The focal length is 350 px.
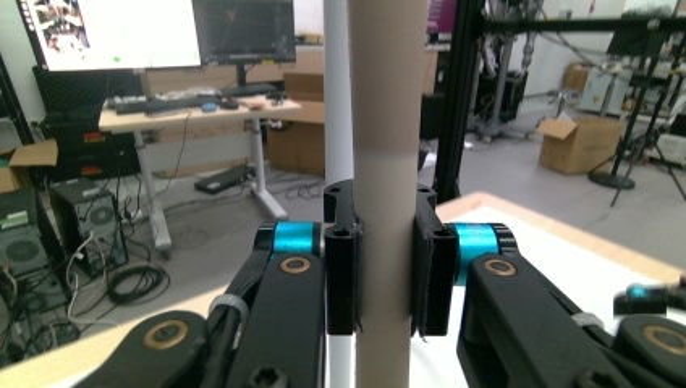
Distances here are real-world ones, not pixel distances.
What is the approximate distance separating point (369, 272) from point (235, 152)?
2.028m

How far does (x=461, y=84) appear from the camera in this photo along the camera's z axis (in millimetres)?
1415

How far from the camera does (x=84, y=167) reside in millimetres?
2313

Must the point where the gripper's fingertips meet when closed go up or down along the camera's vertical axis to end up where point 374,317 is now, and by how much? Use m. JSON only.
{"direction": "down", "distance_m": 0.023}

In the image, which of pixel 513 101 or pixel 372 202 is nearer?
pixel 372 202

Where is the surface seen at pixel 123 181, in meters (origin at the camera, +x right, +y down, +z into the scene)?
(-1.509, -0.084, 2.399)

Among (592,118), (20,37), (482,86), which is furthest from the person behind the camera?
(482,86)

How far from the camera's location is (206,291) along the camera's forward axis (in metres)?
1.408

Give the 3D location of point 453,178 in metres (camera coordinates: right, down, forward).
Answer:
(0.504, -0.071, 1.601)

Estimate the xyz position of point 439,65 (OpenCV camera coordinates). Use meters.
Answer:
(0.999, -1.341, 3.647)

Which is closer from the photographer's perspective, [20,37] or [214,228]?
[214,228]

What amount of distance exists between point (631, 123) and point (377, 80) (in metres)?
3.351

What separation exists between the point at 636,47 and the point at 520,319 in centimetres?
337.7

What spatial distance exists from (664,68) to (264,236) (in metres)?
3.966

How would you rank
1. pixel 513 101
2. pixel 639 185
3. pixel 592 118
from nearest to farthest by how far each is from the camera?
pixel 639 185 < pixel 592 118 < pixel 513 101

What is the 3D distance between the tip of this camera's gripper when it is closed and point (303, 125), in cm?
231.9

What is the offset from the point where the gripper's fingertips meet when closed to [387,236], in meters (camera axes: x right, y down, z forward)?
(0.001, 0.002, -0.033)

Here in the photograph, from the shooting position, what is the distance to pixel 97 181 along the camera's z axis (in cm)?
237.7

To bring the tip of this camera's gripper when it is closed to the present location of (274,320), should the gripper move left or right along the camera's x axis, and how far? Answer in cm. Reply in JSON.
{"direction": "left", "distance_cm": 2.0}

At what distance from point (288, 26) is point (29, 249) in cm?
148.8

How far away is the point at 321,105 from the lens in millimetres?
2229

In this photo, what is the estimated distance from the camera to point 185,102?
5.076 feet

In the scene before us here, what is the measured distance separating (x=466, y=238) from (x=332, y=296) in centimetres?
3.4

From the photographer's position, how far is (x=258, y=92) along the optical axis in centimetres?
183.9

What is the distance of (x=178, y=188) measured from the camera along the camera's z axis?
90.15 inches

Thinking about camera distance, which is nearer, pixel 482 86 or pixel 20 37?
pixel 20 37

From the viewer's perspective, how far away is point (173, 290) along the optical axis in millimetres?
1410
